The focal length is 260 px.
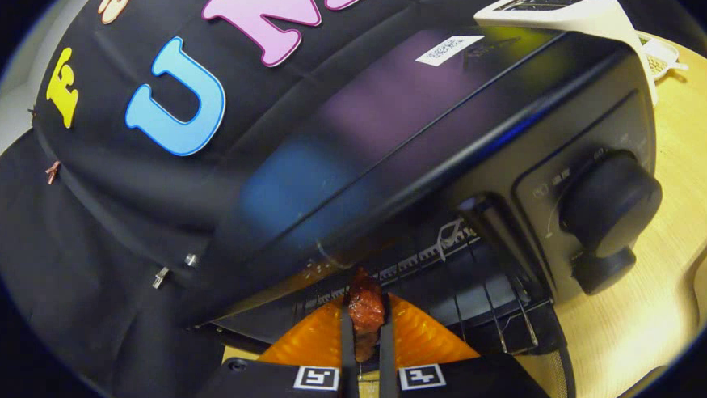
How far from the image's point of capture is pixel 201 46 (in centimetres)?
45.4

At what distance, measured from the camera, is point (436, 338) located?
0.09 m

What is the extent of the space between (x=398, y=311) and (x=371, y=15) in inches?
23.93

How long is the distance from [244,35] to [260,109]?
0.706 feet

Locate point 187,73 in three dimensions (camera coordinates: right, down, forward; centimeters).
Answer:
(-41.9, -35.2, 49.1)

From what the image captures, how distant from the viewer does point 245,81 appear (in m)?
0.52

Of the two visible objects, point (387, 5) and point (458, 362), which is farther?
point (387, 5)

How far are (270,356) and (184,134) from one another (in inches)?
28.15

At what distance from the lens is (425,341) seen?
8.7 cm

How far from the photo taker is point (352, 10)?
429mm

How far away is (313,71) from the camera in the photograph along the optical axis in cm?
52.0

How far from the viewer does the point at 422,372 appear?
0.209 feet

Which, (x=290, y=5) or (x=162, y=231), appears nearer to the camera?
(x=290, y=5)

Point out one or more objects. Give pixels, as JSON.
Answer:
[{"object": "pale wooden table", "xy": [680, 154]}, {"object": "black metal toaster oven", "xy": [452, 130]}, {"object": "wire rack", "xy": [486, 292]}, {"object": "large round black knob", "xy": [608, 201]}, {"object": "white pop-up toaster", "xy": [570, 12]}, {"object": "food", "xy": [365, 308]}]

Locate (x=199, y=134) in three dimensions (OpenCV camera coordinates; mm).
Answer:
(-409, -189, 594)

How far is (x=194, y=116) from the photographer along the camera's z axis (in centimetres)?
56.3

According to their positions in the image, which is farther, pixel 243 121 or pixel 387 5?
pixel 243 121

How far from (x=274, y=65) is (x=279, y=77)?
0.04 meters
